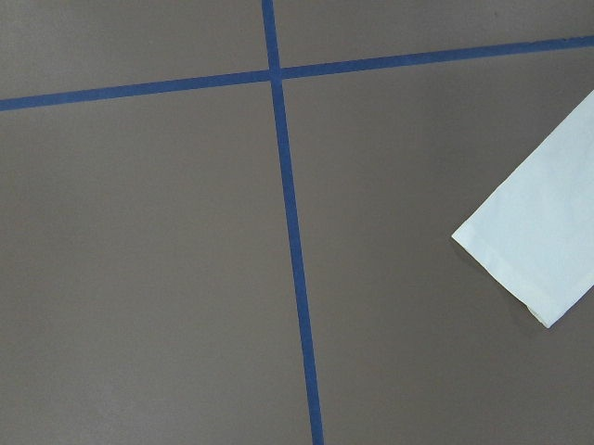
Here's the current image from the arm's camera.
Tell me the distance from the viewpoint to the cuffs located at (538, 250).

383 mm from the camera.

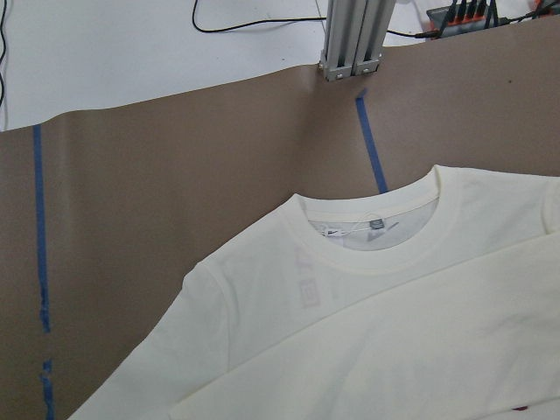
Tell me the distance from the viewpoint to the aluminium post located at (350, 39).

441 mm from the camera.

